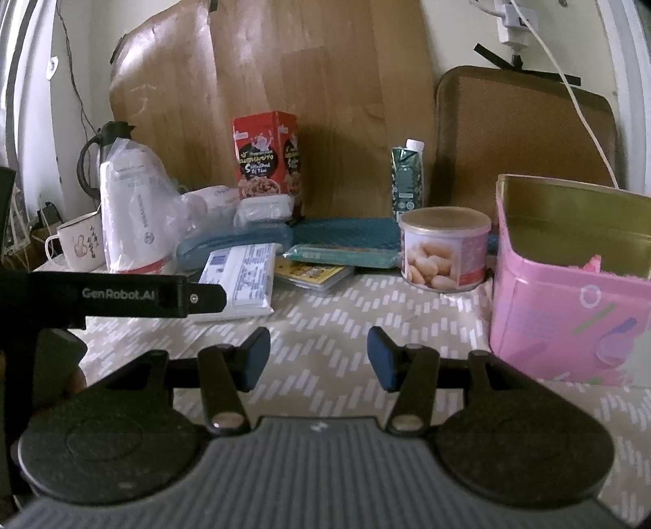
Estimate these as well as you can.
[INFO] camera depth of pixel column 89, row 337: 211 millimetres
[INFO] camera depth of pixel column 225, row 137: 561 millimetres
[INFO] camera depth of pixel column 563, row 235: 310 millimetres
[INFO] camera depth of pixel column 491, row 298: 198 millimetres
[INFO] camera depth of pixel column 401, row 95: 429 millimetres
